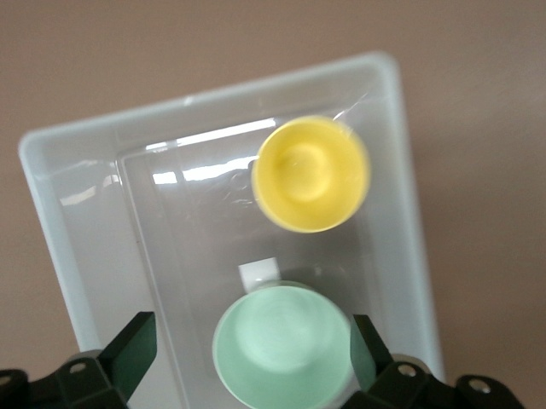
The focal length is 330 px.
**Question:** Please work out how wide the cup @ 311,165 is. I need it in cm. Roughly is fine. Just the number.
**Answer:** 8

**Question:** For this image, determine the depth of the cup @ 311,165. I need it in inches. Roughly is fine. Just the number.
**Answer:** 11

